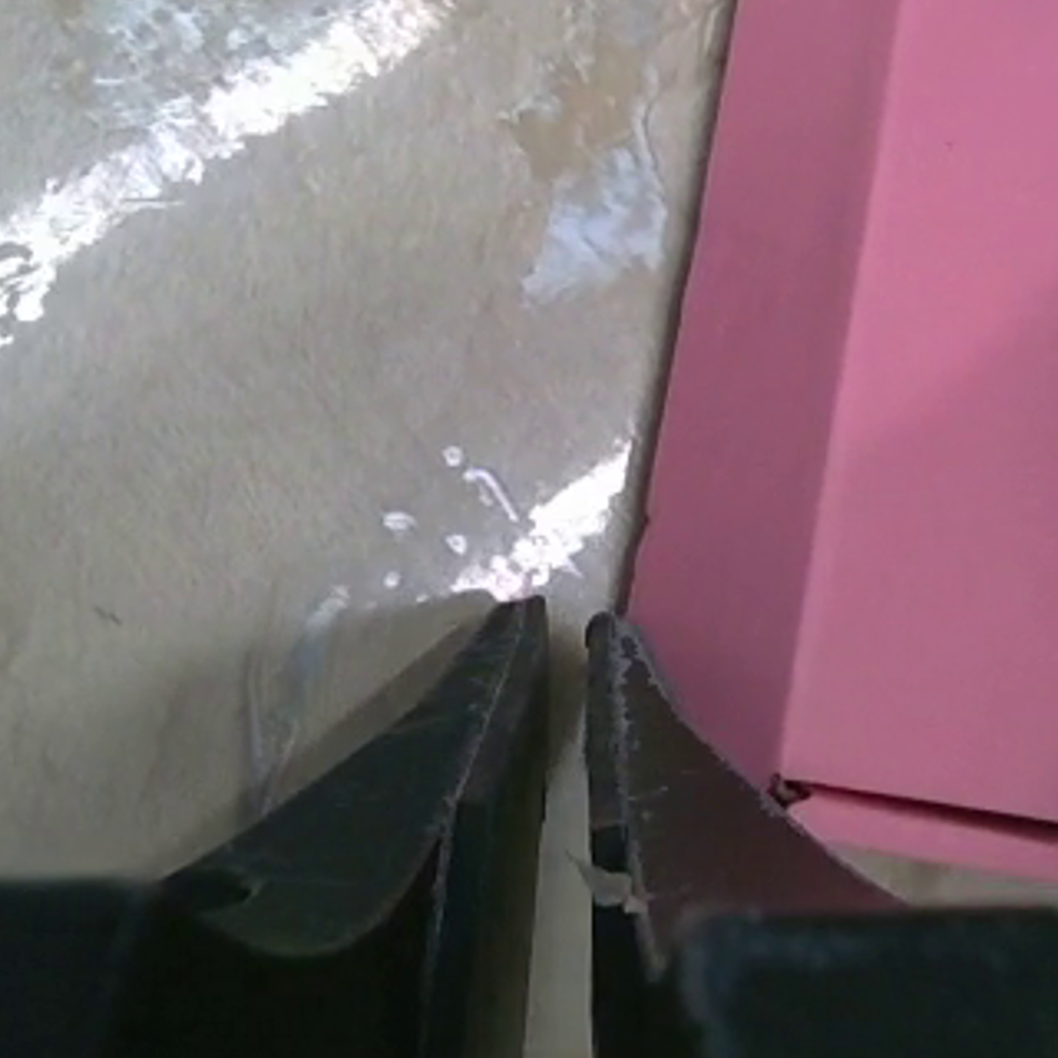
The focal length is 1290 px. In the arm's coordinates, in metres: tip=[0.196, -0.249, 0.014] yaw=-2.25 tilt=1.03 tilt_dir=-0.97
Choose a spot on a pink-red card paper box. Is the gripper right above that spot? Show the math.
Pink-red card paper box: at (970, 543)
Spot straight below the gripper: (543, 634)
Gap right in the image ≈ 0.044 m
Gap up in the image ≈ 0.010 m
Image right, in the arm's axes = (cos(yaw), sin(yaw)) = (cos(-2.25), sin(-2.25)) = (-0.628, -0.778)
Image up, in the arm's axes = (-sin(yaw), cos(yaw)) = (0.778, -0.628)
Move = gap right * image right + gap up * image up = 0.044 * (-0.628, -0.778) + 0.010 * (0.778, -0.628) = (-0.020, -0.041) m
Goal = tip + move = (0.196, -0.249) + (-0.020, -0.041) = (0.176, -0.290) m
Length of the move = sqrt((-0.020)^2 + (-0.041)^2) = 0.046 m
Lined up (within 0.02 m)? 0.046 >= 0.02, so no
